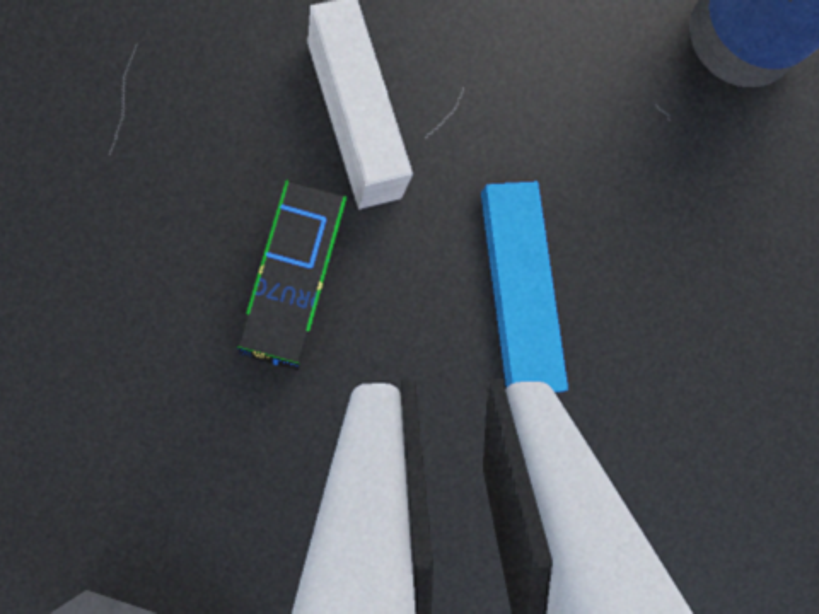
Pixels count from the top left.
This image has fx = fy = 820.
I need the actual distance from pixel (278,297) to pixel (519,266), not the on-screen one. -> About 85 mm
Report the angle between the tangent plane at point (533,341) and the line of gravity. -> About 90 degrees
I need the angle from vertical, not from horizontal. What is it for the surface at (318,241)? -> About 90 degrees
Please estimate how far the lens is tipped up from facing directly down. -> About 15 degrees
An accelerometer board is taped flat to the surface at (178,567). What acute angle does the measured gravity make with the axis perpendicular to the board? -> About 0 degrees
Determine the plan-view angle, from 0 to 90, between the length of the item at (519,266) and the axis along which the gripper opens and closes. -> About 85 degrees
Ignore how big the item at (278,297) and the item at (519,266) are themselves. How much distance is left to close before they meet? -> About 51 mm
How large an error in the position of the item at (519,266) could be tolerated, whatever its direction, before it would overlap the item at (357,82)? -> About 29 mm
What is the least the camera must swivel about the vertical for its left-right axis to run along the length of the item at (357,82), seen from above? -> About 73 degrees
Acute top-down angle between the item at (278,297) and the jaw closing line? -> About 75 degrees
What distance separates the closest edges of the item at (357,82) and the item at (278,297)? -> About 6 mm
